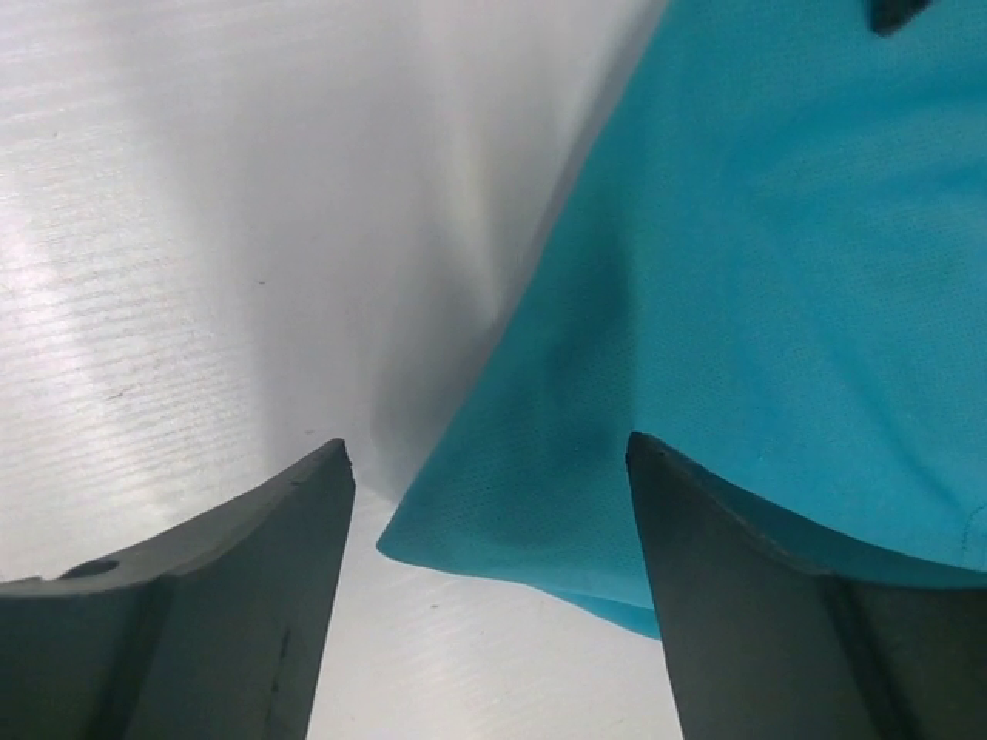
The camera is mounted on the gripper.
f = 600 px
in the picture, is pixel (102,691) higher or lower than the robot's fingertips Pixel (102,691) is lower in the picture.
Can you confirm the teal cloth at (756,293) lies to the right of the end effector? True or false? true
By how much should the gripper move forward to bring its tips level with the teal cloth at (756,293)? 4.2cm along the approach axis.
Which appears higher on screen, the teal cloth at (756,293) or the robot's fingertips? The teal cloth at (756,293) is higher in the frame.
